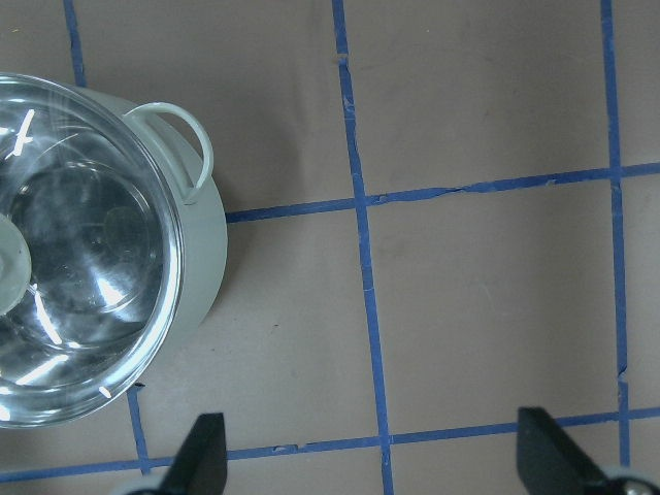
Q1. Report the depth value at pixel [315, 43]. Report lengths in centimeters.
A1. 42.9 centimeters

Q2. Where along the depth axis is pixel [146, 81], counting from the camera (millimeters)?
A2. 437 millimeters

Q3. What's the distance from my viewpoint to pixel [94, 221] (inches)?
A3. 16.5 inches

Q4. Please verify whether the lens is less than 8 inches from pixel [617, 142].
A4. No

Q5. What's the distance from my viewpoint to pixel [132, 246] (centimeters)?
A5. 41.9 centimeters

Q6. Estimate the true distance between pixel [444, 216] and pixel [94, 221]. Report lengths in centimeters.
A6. 31.3 centimeters

